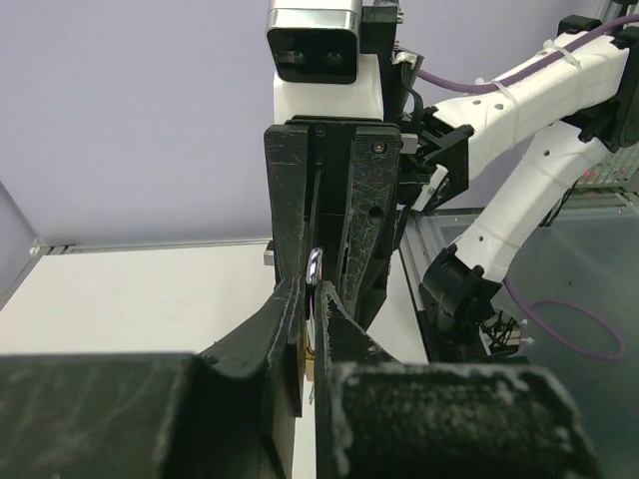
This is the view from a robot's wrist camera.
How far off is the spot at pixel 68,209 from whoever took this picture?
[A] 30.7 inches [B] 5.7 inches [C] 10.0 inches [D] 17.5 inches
A

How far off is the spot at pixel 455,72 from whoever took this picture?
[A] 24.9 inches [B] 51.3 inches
A

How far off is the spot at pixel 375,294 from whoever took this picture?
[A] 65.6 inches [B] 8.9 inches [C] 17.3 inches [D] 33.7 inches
B

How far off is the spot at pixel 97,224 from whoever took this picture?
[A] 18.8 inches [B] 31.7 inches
B

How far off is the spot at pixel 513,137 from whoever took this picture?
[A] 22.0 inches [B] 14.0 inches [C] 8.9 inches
B

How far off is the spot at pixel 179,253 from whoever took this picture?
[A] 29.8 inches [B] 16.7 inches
A

